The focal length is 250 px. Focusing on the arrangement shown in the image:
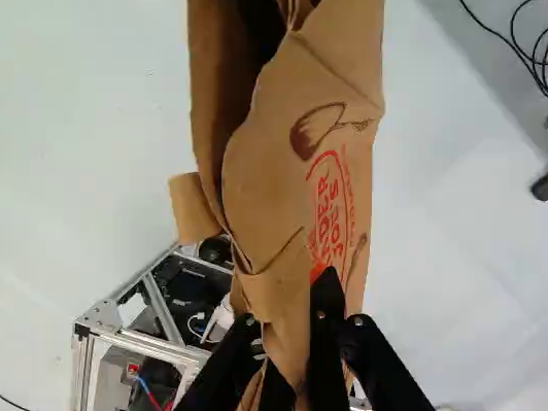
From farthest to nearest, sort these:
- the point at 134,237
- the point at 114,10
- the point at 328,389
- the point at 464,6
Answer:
the point at 134,237 → the point at 114,10 → the point at 464,6 → the point at 328,389

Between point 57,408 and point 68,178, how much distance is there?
52.24 inches

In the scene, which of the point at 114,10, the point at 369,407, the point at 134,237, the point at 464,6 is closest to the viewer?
the point at 369,407

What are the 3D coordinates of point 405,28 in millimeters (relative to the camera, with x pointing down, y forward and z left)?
(-511, 690, -379)

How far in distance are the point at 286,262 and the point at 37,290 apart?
1.47 m

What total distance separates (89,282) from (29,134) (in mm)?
587

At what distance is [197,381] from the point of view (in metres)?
0.10

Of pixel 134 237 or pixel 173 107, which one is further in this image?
pixel 134 237

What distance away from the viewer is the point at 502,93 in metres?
0.70

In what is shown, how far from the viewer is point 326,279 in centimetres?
14.6

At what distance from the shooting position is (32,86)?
880 millimetres

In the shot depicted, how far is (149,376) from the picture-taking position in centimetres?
51.1

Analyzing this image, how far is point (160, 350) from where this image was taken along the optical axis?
0.39 meters

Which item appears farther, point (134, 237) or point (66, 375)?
point (66, 375)

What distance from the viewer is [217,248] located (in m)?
0.77

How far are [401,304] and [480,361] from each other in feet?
1.73

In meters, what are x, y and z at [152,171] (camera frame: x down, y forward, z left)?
(-0.113, 0.913, 0.415)

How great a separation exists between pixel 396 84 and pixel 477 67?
0.820ft

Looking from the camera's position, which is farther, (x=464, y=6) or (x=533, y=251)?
(x=533, y=251)

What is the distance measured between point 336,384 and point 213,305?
1.773 feet

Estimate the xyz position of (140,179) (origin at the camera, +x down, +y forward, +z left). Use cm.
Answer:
(-8.6, 92.7, 46.3)

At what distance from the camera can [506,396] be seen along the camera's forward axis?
3.385ft

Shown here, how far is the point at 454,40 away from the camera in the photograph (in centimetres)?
68.2
